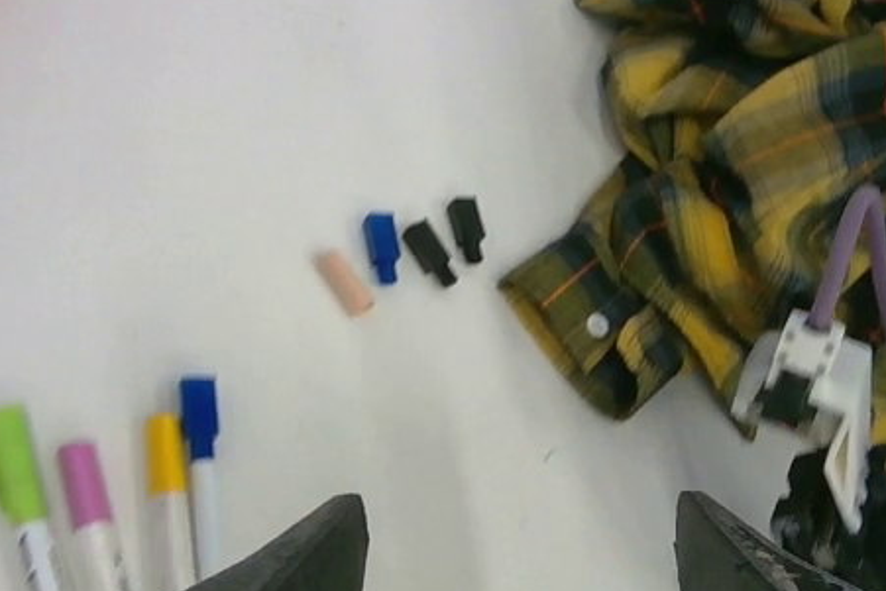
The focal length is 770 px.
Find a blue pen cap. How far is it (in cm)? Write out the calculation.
Location: (197, 391)
Endpoints: (197, 377), (202, 457)
Size in pixels = √((202 - 197)² + (457 - 377)²) = 80 px
Actual size ≈ 3.1 cm
Distance = focal length × actual size / size in pixels = 770 × 3.1 / 80 = 29.8 cm
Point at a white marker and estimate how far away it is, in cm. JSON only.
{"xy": [167, 462], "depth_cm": 28.0}
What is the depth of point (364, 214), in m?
0.368
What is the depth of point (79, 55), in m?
0.320
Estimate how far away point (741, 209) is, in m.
0.398
